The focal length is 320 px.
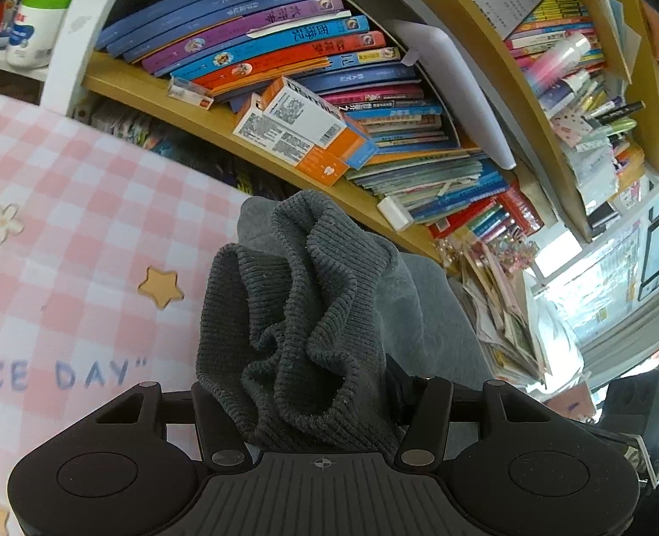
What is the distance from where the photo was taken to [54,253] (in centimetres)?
15.9

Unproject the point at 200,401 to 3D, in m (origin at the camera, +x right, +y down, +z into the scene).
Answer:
(-0.036, 0.037, 0.079)

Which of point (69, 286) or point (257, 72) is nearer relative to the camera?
point (69, 286)

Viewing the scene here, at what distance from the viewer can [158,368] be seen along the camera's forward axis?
17.5 centimetres

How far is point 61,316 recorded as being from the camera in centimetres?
14.5

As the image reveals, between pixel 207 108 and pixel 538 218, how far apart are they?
0.70 meters

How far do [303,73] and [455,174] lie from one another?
0.30m

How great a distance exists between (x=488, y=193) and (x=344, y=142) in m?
0.32

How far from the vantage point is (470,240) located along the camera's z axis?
67.2cm

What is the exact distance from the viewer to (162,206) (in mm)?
253

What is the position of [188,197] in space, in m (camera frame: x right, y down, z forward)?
(-0.133, -0.068, 0.282)

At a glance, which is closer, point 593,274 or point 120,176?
point 120,176

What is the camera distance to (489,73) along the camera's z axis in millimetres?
359

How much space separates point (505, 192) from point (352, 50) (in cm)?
41.2

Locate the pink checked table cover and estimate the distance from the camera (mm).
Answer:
[77, 228], 182 mm

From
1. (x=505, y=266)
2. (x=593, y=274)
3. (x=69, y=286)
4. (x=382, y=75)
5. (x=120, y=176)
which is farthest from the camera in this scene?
(x=593, y=274)

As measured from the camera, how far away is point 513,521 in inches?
1.38

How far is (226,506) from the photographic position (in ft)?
0.14
